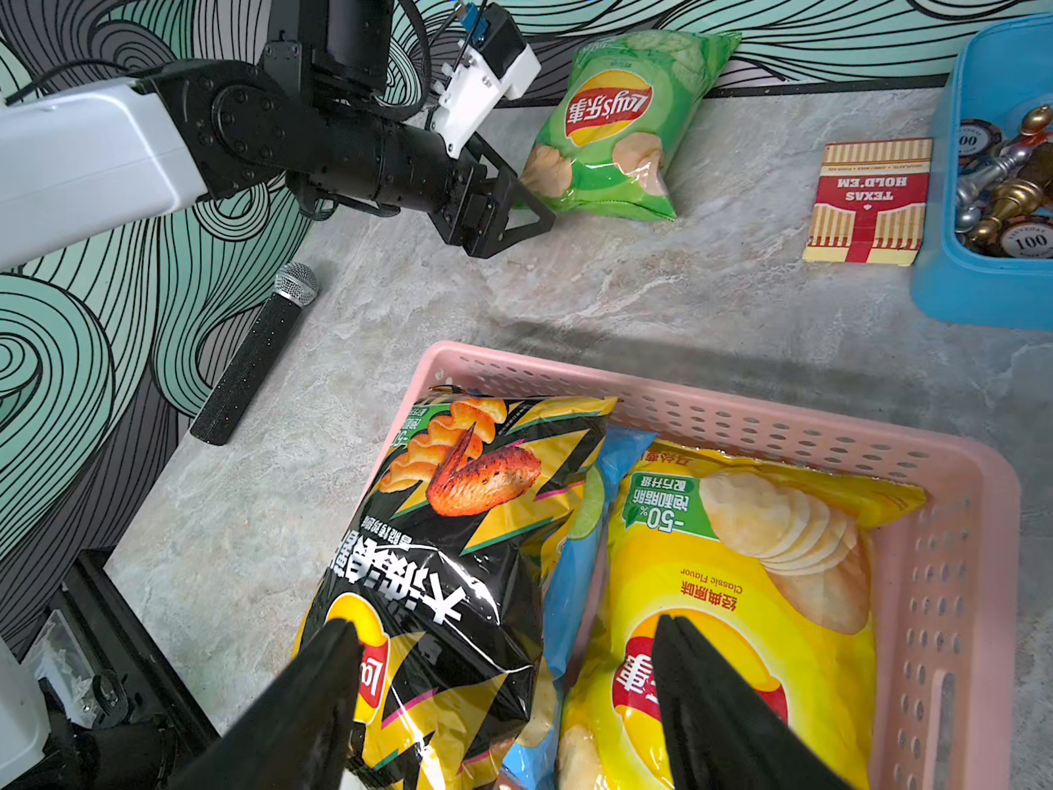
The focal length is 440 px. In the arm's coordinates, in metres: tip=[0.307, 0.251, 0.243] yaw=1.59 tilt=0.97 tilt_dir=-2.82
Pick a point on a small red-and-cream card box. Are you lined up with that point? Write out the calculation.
Small red-and-cream card box: at (875, 176)
Where the gripper would land if lowered straight down: (629, 628)
Offset right in the image ≈ 0.200 m
Offset up in the image ≈ 0.279 m
Image right, in the arm's axes = (cos(yaw), sin(yaw)) = (cos(1.59), sin(1.59)) = (-0.019, 1.000)
Image up, in the arm's axes = (-sin(yaw), cos(yaw)) = (-1.000, -0.019)
Move = offset right · image right + offset up · image up = 0.200 · (-0.019, 1.000) + 0.279 · (-1.000, -0.019) = (-0.283, 0.195) m
New position = tip + move = (0.307, 0.251) + (-0.283, 0.195) = (0.024, 0.446) m
Distance to move = √((-0.283)² + 0.195²) = 0.344 m
Lined up (within 0.02 m)? 0.344 ≥ 0.02, so no
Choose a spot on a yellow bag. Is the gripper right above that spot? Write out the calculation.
Yellow bag: at (739, 544)
Where the gripper would land if lowered straight down: (629, 628)
Offset right in the image ≈ 0.061 m
Offset up in the image ≈ 0.038 m
Image right, in the arm's axes = (cos(yaw), sin(yaw)) = (cos(1.59), sin(1.59)) = (-0.019, 1.000)
Image up, in the arm's axes = (-sin(yaw), cos(yaw)) = (-1.000, -0.019)
Move = offset right · image right + offset up · image up = 0.061 · (-0.019, 1.000) + 0.038 · (-1.000, -0.019) = (-0.039, 0.060) m
New position = tip + move = (0.307, 0.251) + (-0.039, 0.060) = (0.268, 0.311) m
Distance to move = √((-0.039)² + 0.060²) = 0.072 m
Lined up (within 0.02 m)? 0.072 ≥ 0.02, so no
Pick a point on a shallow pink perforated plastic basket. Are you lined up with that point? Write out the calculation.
Shallow pink perforated plastic basket: at (945, 555)
Where the gripper would land if lowered straight down: (629, 628)
Offset right in the image ≈ 0.150 m
Offset up in the image ≈ 0.032 m
Image right, in the arm's axes = (cos(yaw), sin(yaw)) = (cos(1.59), sin(1.59)) = (-0.019, 1.000)
Image up, in the arm's axes = (-sin(yaw), cos(yaw)) = (-1.000, -0.019)
Move = offset right · image right + offset up · image up = 0.150 · (-0.019, 1.000) + 0.032 · (-1.000, -0.019) = (-0.035, 0.149) m
New position = tip + move = (0.307, 0.251) + (-0.035, 0.149) = (0.272, 0.400) m
Distance to move = √((-0.035)² + 0.149²) = 0.153 m
Lined up (within 0.02 m)? 0.153 ≥ 0.02, so no
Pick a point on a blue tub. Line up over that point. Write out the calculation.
Blue tub: at (958, 278)
Where the gripper would land if lowered straight down: (629, 628)
Offset right in the image ≈ 0.205 m
Offset up in the image ≈ 0.176 m
Image right, in the arm's axes = (cos(yaw), sin(yaw)) = (cos(1.59), sin(1.59)) = (-0.019, 1.000)
Image up, in the arm's axes = (-sin(yaw), cos(yaw)) = (-1.000, -0.019)
Move = offset right · image right + offset up · image up = 0.205 · (-0.019, 1.000) + 0.176 · (-1.000, -0.019) = (-0.180, 0.202) m
New position = tip + move = (0.307, 0.251) + (-0.180, 0.202) = (0.127, 0.453) m
Distance to move = √((-0.180)² + 0.202²) = 0.271 m
Lined up already (within 0.02 m)? 0.271 ≥ 0.02, so no
